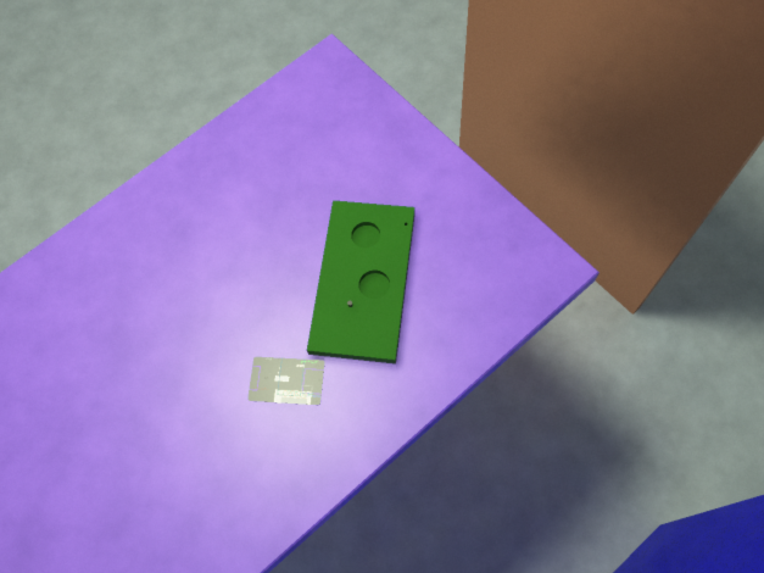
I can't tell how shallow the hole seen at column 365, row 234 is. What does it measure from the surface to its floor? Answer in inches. 0.4
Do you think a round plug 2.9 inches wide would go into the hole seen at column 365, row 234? No
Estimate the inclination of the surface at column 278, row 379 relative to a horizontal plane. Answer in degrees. 0
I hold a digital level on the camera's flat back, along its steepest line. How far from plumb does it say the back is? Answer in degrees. 67
